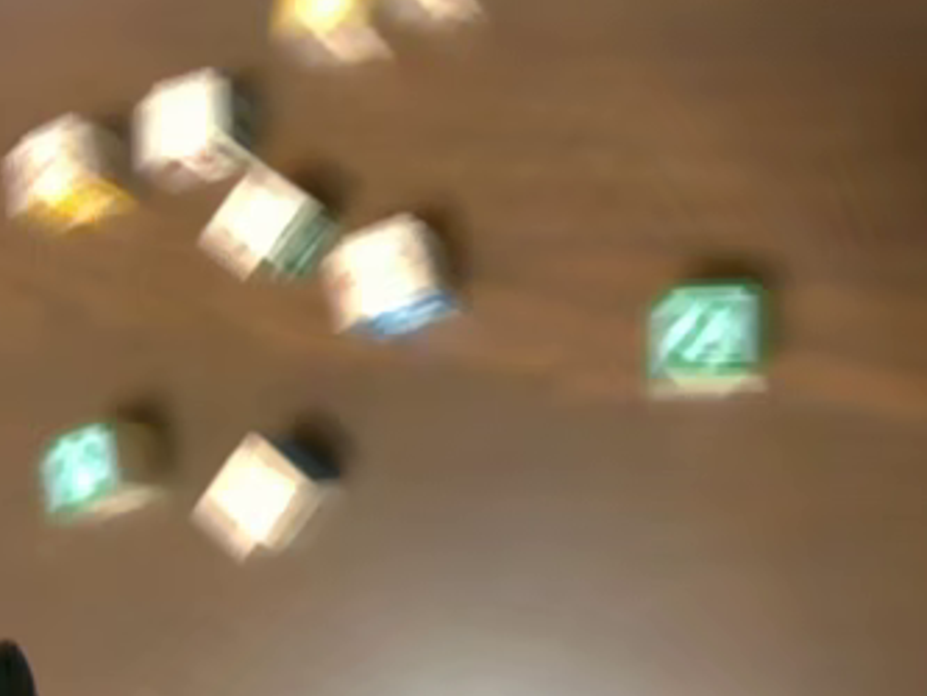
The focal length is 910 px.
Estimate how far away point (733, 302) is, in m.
0.289
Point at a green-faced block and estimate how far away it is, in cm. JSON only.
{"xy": [705, 329], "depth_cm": 29.2}
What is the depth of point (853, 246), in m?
0.309
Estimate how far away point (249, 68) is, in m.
0.402
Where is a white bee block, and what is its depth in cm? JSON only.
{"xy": [391, 293], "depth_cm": 32.8}
